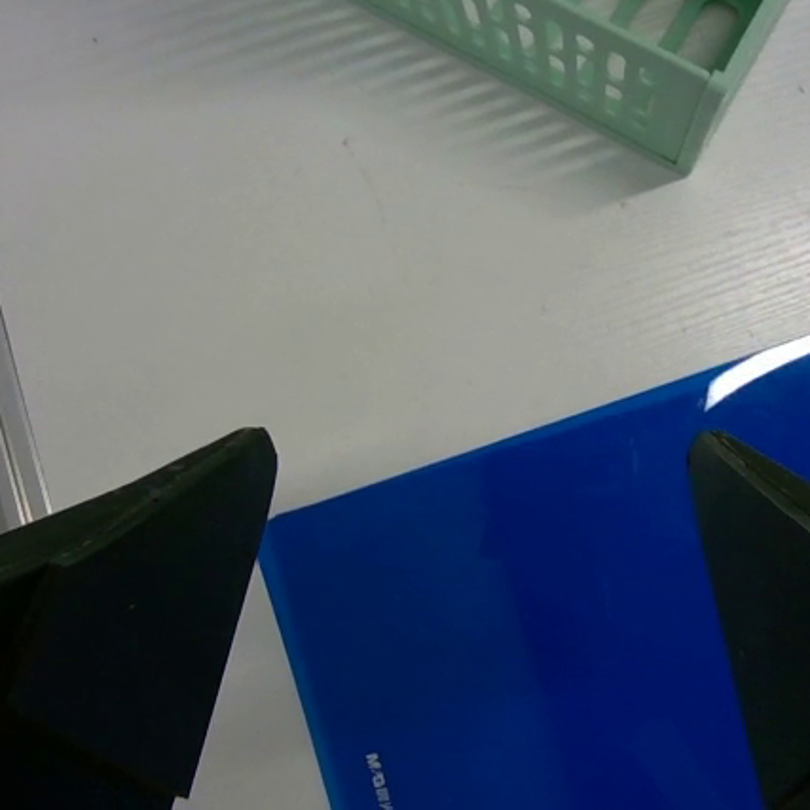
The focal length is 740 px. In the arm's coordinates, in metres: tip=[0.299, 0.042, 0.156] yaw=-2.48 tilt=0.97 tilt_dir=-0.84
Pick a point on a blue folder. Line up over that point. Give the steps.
Blue folder: pixel (496, 611)
Where the gripper would land: (536, 435)
Offset right in the image: about -0.017 m
Offset up in the image: about -0.073 m
Image right, in the arm's axes = (cos(yaw), sin(yaw)) = (cos(-2.48), sin(-2.48)) = (-0.789, -0.614)
Image up, in the arm's axes = (-sin(yaw), cos(yaw)) = (0.614, -0.789)
Move = offset right * image right + offset up * image up = -0.017 * (-0.789, -0.614) + (-0.073) * (0.614, -0.789) = (-0.031, 0.068) m
Goal = tip + move = (0.299, 0.042) + (-0.031, 0.068) = (0.268, 0.110) m
Length of the move = sqrt((-0.031)^2 + 0.068^2) = 0.075 m
Lined up already (within 0.02 m)? 0.075 >= 0.02, so no
